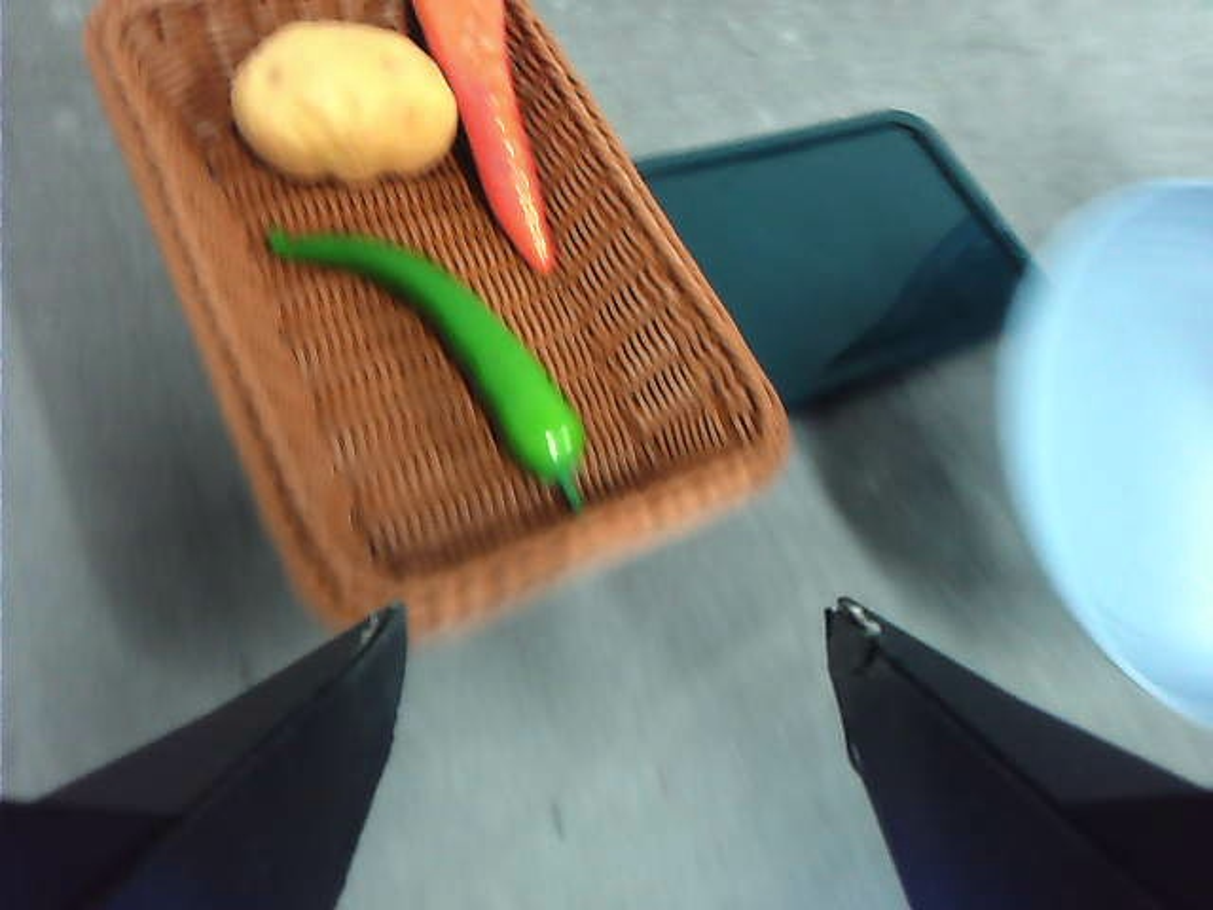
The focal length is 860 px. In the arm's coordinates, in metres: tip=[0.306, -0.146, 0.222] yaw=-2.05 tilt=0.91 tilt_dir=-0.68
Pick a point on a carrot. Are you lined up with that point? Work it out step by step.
Carrot: pixel (488, 114)
Where the gripper would land, going straight down: (480, 821)
Offset right in the image ≈ -0.026 m
Offset up in the image ≈ 0.285 m
Image right, in the arm's axes = (cos(yaw), sin(yaw)) = (cos(-2.05), sin(-2.05)) = (-0.461, -0.887)
Image up, in the arm's axes = (-sin(yaw), cos(yaw)) = (0.887, -0.461)
Move = offset right × image right + offset up × image up = -0.026 × (-0.461, -0.887) + 0.285 × (0.887, -0.461) = (0.265, -0.108) m
New position = tip + move = (0.306, -0.146) + (0.265, -0.108) = (0.571, -0.254) m
Length of the move = √(0.265² + (-0.108)²) = 0.286 m
Lined up (within 0.02 m)? 0.286 ≥ 0.02, so no
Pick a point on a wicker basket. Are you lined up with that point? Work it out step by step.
Wicker basket: pixel (673, 323)
Where the gripper would land, going straight down: (480, 821)
Offset right in the image ≈ 0.061 m
Offset up in the image ≈ 0.192 m
Image right, in the arm's axes = (cos(yaw), sin(yaw)) = (cos(-2.05), sin(-2.05)) = (-0.461, -0.887)
Image up, in the arm's axes = (-sin(yaw), cos(yaw)) = (0.887, -0.461)
Move = offset right × image right + offset up × image up = 0.061 × (-0.461, -0.887) + 0.192 × (0.887, -0.461) = (0.142, -0.143) m
New position = tip + move = (0.306, -0.146) + (0.142, -0.143) = (0.448, -0.289) m
Length of the move = √(0.142² + (-0.143)²) = 0.202 m
Lined up (within 0.02 m)? 0.202 ≥ 0.02, so no
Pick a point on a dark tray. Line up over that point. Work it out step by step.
Dark tray: pixel (834, 247)
Where the gripper would land, going straight down: (480, 821)
Offset right in the image ≈ 0.172 m
Offset up in the image ≈ 0.300 m
Image right, in the arm's axes = (cos(yaw), sin(yaw)) = (cos(-2.05), sin(-2.05)) = (-0.461, -0.887)
Image up, in the arm's axes = (-sin(yaw), cos(yaw)) = (0.887, -0.461)
Move = offset right × image right + offset up × image up = 0.172 × (-0.461, -0.887) + 0.300 × (0.887, -0.461) = (0.187, -0.291) m
New position = tip + move = (0.306, -0.146) + (0.187, -0.291) = (0.493, -0.437) m
Length of the move = √(0.187² + (-0.291)²) = 0.346 m
Lined up before moving (within 0.02 m)? 0.346 ≥ 0.02, so no
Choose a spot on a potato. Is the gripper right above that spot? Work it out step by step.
Potato: pixel (345, 99)
Where the gripper would land, going straight down: (480, 821)
Offset right in the image ≈ -0.084 m
Offset up in the image ≈ 0.266 m
Image right, in the arm's axes = (cos(yaw), sin(yaw)) = (cos(-2.05), sin(-2.05)) = (-0.461, -0.887)
Image up, in the arm's axes = (-sin(yaw), cos(yaw)) = (0.887, -0.461)
Move = offset right × image right + offset up × image up = -0.084 × (-0.461, -0.887) + 0.266 × (0.887, -0.461) = (0.275, -0.048) m
New position = tip + move = (0.306, -0.146) + (0.275, -0.048) = (0.581, -0.194) m
Length of the move = √(0.275² + (-0.048)²) = 0.279 m
Lined up (within 0.02 m)? 0.279 ≥ 0.02, so no
